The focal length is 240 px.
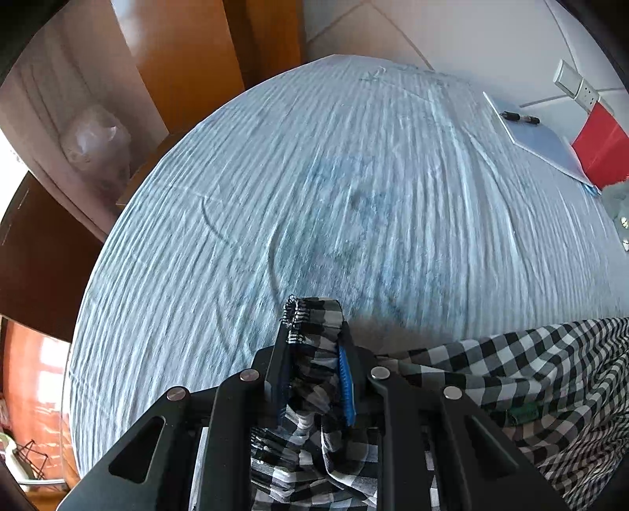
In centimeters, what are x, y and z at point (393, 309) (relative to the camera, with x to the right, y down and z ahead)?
(4.8, 2.6, 13.3)

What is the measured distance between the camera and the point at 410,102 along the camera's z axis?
22.6 cm

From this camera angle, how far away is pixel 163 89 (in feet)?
1.371

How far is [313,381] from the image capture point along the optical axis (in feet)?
0.317

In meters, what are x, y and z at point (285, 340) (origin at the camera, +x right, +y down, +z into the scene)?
(-0.010, 0.032, 0.099)

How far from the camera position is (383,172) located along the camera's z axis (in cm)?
17.6

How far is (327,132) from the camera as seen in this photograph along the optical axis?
0.201m

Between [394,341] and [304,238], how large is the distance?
8.4 cm

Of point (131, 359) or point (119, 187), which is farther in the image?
point (119, 187)

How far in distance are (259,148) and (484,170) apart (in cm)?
21.3

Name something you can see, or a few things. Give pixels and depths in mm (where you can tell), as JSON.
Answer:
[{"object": "black-and-white checked cotton garment", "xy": [511, 374]}, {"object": "pale blue ribbed bedspread", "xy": [315, 177], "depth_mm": 177}]

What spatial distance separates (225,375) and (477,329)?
0.154 metres

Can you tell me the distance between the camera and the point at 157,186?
0.630 feet

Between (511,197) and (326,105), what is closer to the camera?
(511,197)

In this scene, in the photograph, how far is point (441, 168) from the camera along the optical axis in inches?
6.95

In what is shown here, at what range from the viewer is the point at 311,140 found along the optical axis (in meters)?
0.198

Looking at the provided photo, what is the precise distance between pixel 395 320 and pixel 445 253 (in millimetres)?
59

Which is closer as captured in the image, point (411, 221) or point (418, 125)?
point (411, 221)
